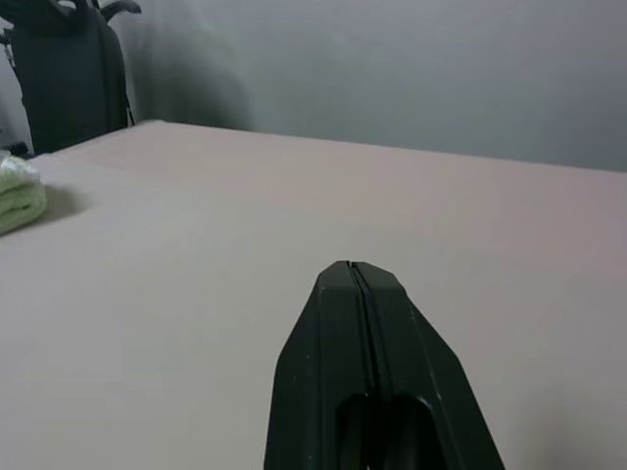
Relative to the camera, is the point at (249,104) nearer than the point at (358,274)? no
From the camera's point of view, how much farther is the point at (68,19) than the point at (346,294)? Roughly is fine. ~744 millimeters
distance from camera to the point at (309,308)? Roughly is fine. ~74 millimeters
Along the viewing direction, how far away is the point at (78,108)? Roughly is fine. ~860 millimeters
